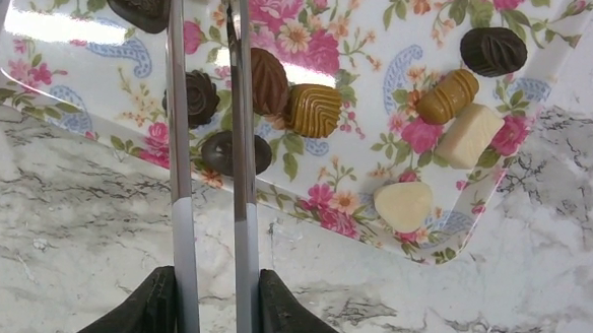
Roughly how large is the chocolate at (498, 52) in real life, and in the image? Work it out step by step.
True span ≈ 3.4 cm
Edge pixels: (461, 52), (527, 52)
Span in pixels = 527 - 461 = 66 px
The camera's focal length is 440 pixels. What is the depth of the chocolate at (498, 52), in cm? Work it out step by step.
Distance from the camera = focal length × true span / span in pixels = 440 × 3.4 / 66 = 22.7 cm
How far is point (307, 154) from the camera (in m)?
0.254
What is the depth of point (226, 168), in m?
0.230
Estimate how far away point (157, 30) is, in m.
0.218
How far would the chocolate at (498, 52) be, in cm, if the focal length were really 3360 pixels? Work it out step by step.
Distance from the camera = focal length × true span / span in pixels = 3360 × 3.4 / 66 = 173.1 cm
